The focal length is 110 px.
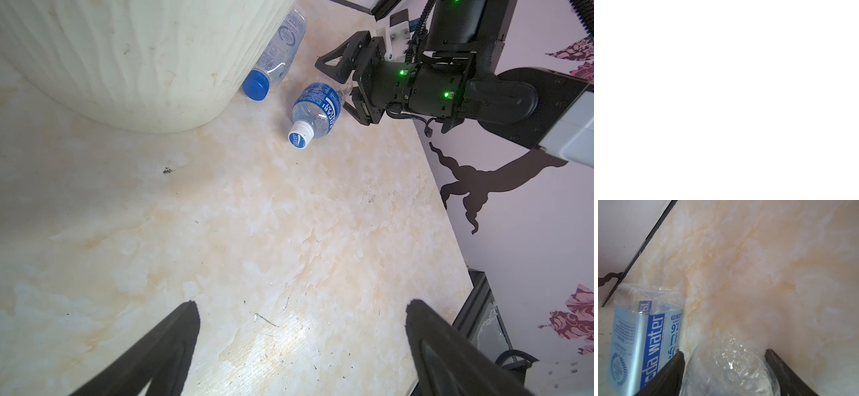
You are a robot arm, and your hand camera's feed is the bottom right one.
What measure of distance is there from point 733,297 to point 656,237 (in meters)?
0.16

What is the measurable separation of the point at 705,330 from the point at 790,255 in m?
0.11

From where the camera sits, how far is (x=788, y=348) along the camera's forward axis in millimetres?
95

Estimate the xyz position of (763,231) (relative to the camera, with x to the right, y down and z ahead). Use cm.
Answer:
(3.3, -5.9, 10.3)

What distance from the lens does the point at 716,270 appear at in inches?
4.88

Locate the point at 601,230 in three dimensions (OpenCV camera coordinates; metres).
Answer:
(-0.220, -0.109, 0.176)

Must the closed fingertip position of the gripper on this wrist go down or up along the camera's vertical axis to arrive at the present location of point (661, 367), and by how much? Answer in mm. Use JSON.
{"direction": "down", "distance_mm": 25}

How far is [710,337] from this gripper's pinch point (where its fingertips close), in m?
0.04

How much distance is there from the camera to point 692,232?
139 mm

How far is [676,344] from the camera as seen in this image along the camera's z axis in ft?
0.46

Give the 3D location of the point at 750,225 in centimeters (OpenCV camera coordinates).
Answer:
(2.1, -6.8, 10.8)

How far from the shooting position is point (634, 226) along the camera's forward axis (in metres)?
0.19

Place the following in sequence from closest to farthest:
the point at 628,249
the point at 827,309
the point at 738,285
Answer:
the point at 827,309
the point at 738,285
the point at 628,249

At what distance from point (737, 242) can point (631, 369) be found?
6.04 inches

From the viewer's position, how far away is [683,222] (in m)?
0.15

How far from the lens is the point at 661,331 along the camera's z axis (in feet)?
0.37

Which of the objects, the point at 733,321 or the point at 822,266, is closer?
the point at 822,266

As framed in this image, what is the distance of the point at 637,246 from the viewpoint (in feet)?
0.72

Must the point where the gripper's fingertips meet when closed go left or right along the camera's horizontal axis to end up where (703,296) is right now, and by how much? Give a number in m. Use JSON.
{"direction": "left", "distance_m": 0.025}

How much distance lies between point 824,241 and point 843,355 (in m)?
0.08

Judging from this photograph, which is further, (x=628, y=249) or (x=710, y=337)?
(x=628, y=249)

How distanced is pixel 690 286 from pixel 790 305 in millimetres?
115

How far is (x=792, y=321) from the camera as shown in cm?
9.4

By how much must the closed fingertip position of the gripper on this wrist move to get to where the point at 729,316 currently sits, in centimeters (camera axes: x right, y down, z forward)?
(0.6, -2.8, 2.2)

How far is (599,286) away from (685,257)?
0.28 metres

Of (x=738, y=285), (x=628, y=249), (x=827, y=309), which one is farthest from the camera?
(x=628, y=249)

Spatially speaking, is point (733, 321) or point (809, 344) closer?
point (809, 344)
